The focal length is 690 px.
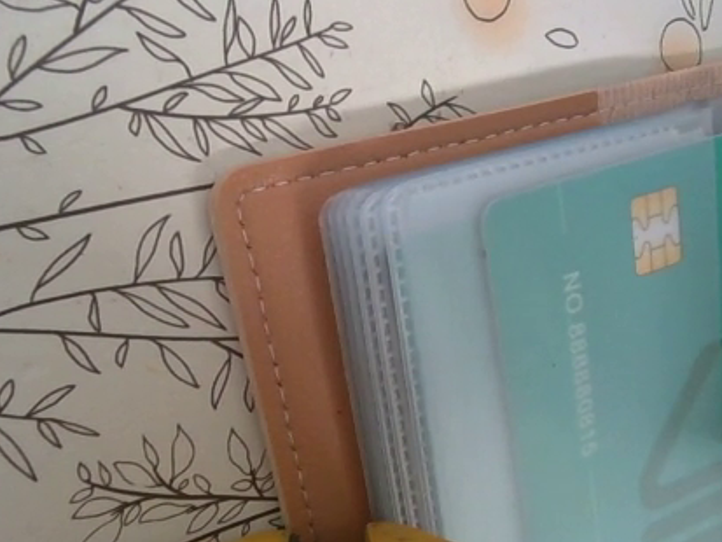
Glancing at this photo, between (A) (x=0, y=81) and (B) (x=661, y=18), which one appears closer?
(A) (x=0, y=81)

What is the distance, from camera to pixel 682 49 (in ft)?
0.383

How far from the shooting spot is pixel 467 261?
86mm

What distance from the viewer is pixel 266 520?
3.59 inches

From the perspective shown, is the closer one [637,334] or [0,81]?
[0,81]

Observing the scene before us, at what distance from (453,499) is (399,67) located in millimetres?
57

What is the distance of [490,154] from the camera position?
9.7cm

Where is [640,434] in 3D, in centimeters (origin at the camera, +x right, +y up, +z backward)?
(4.1, -2.4, -10.2)

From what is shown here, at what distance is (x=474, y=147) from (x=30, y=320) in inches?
2.40

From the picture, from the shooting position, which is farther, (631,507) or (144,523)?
(631,507)

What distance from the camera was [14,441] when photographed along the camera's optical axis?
75 mm

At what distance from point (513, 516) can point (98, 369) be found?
0.058 m

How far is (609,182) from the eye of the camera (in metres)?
0.092

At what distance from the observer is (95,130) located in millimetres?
75

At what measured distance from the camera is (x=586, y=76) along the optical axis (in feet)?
0.354

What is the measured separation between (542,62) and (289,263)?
1.95 inches

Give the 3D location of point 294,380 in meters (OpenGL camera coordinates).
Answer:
(-0.009, -0.014, -0.087)

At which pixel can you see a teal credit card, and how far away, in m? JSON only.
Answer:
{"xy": [638, 375], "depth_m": 0.100}
